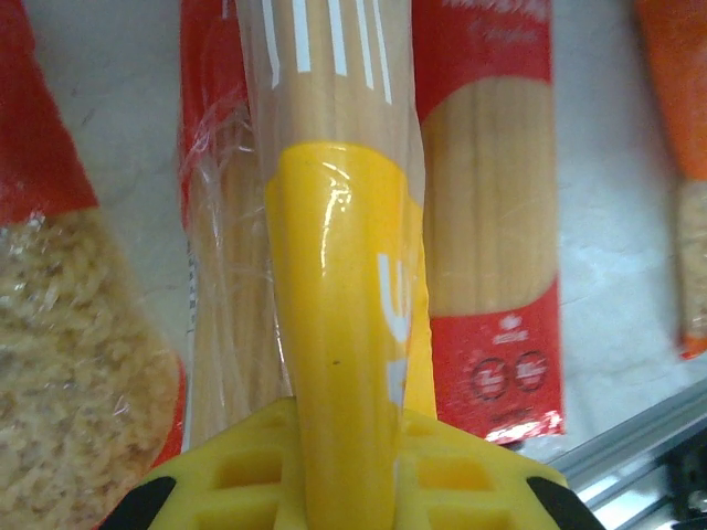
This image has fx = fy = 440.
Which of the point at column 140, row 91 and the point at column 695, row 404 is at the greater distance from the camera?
the point at column 695, row 404

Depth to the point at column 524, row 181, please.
21.0cm

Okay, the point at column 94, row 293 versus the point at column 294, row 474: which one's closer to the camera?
the point at column 294, row 474

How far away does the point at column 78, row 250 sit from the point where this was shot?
13.6cm

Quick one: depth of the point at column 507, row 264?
20.7cm

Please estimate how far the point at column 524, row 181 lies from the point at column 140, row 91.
17.4cm

